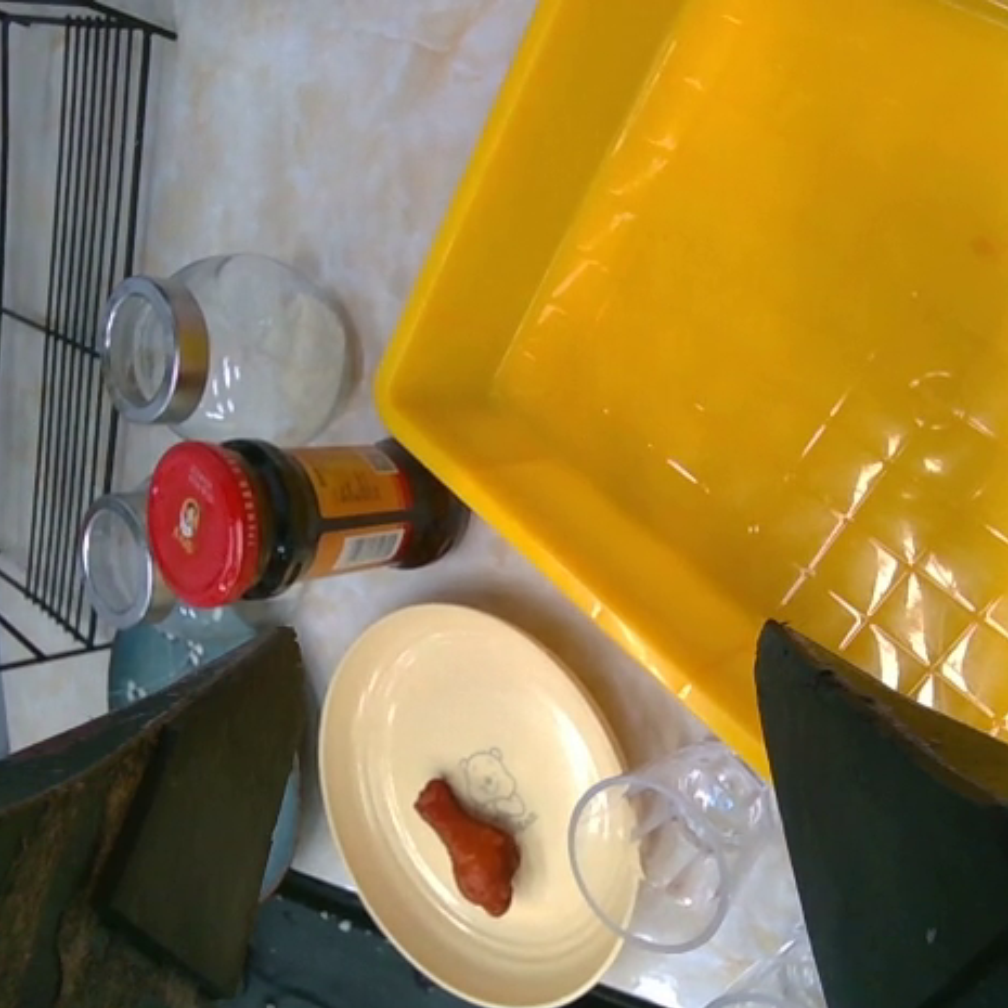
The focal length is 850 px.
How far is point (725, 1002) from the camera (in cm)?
36.4
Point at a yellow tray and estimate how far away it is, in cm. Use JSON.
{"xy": [824, 315], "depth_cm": 31.4}
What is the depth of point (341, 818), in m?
0.464
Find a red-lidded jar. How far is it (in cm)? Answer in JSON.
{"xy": [252, 519], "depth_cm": 31.7}
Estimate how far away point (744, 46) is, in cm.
32.0
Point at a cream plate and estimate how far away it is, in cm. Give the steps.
Position in the image: (445, 692)
Edges: (465, 997), (475, 611)
Span in pixels = sqrt((475 - 465)^2 + (997 - 611)^2) = 386 px
Actual span: about 19.5 cm
Distance = focal length * actual span / span in pixels = 850 * 19.5 / 386 = 42.9 cm
